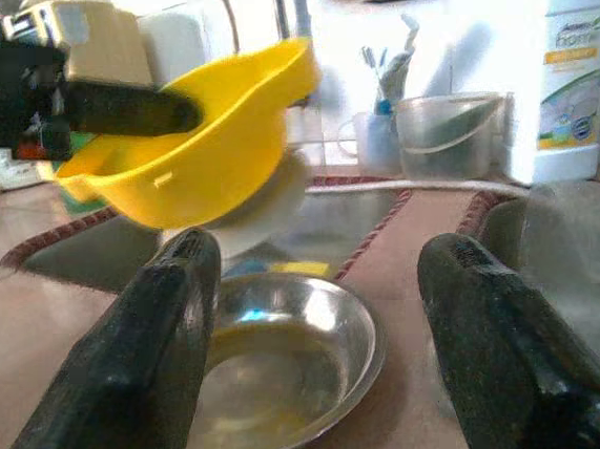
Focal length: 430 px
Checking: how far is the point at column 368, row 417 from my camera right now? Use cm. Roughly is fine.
19cm.
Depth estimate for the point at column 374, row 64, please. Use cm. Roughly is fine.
49cm.
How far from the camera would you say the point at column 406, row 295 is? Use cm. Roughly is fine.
29cm.
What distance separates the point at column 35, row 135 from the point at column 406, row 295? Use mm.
240mm.
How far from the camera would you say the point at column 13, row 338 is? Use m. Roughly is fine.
0.31m.
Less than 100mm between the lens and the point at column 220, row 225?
No.
